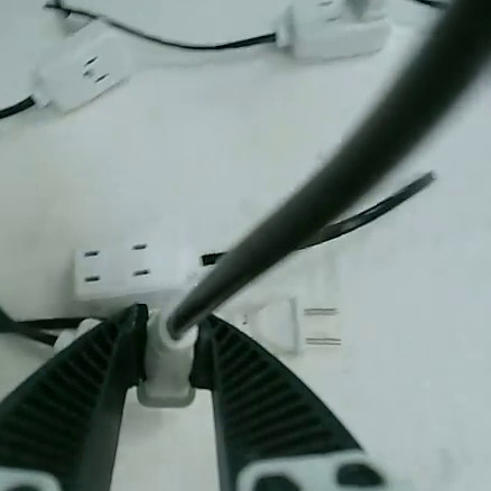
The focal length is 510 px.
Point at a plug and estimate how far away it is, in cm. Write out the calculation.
Location: (93, 62)
Endpoints: (35, 98), (124, 40)
Span in the image = sqrt((124 - 35)^2 + (98 - 40)^2) = 106 px
True span: about 5.3 cm
Depth = focal length * true span / span in the image = 510 * 5.3 / 106 = 25.5 cm
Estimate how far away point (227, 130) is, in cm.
25.5
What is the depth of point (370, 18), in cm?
23.7
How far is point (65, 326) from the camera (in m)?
0.226
